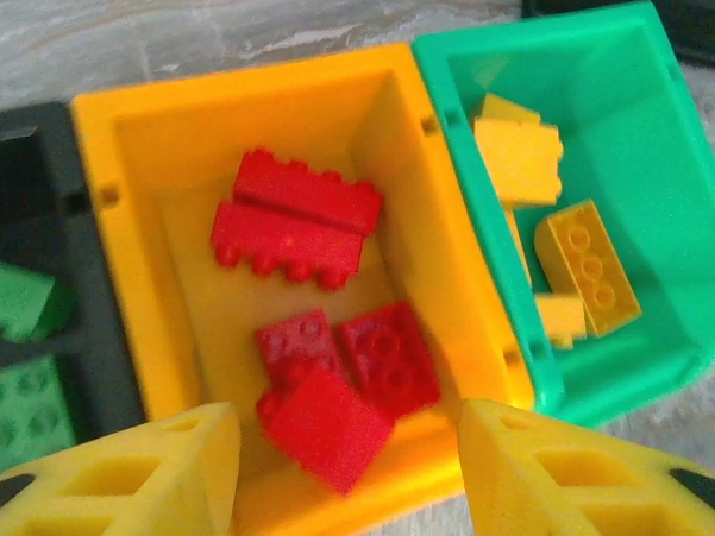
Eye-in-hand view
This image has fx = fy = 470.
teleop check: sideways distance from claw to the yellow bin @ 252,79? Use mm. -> 33 millimetres left
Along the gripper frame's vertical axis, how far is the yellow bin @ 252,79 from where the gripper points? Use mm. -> 56 millimetres up
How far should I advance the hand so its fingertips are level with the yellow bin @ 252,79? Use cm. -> 10.2 centimetres
